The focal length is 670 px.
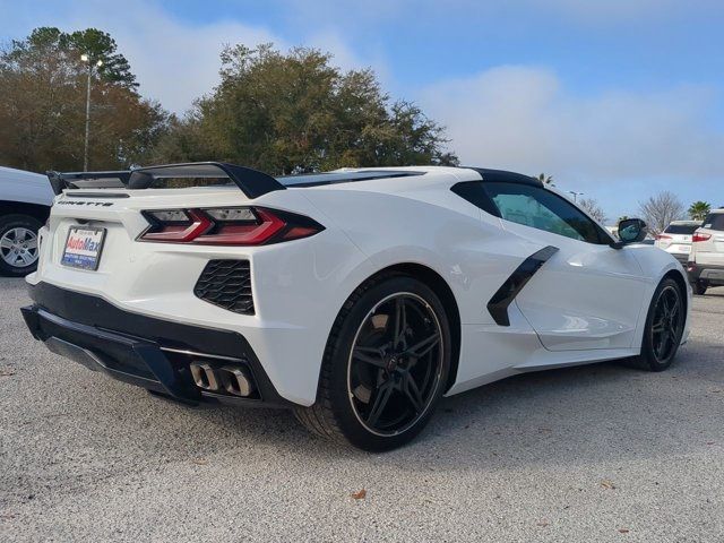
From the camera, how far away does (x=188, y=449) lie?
120 inches

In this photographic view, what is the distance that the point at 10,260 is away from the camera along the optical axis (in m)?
8.59

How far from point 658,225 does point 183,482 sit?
5730cm

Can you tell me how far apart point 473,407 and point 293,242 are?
1.75m

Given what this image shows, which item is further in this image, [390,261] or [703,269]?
[703,269]

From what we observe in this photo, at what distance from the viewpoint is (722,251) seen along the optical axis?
1169 cm

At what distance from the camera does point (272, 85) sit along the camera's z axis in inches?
1417

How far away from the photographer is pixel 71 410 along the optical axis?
3.49 meters

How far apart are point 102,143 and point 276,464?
37.2 m

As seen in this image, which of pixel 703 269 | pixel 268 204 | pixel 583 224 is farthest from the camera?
pixel 703 269

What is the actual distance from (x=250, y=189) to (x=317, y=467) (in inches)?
48.4

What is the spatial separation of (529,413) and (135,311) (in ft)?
7.37

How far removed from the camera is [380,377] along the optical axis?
10.2 ft

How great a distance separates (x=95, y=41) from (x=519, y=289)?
213ft

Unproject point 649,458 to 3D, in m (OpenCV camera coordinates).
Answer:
(1.36, 0.89, 3.19)

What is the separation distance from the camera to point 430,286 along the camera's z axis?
3.32 metres

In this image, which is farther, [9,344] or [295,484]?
[9,344]

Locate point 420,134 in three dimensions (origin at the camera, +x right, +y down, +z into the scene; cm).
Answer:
(310, -731, 3584)

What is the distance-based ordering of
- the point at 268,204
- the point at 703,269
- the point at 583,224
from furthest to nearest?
1. the point at 703,269
2. the point at 583,224
3. the point at 268,204

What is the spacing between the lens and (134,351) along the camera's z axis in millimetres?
2744

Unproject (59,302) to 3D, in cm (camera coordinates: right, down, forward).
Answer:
(-144, 15, 320)

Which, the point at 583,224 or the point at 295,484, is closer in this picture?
the point at 295,484

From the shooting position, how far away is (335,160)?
110 ft
